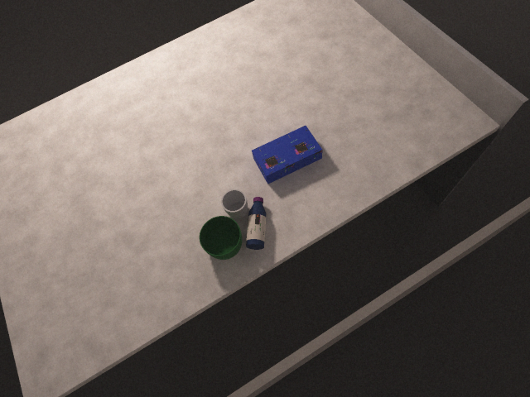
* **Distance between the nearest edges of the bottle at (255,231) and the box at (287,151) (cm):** 6.4 centimetres
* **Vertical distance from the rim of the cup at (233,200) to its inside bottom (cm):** 6.9 centimetres
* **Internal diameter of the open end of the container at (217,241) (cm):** 11.3 centimetres
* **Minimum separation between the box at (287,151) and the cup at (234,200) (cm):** 9.0 centimetres
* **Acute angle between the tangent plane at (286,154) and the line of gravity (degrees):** 90°
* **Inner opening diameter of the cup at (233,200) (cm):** 6.6 centimetres
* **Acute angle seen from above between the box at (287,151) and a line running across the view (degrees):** 26°
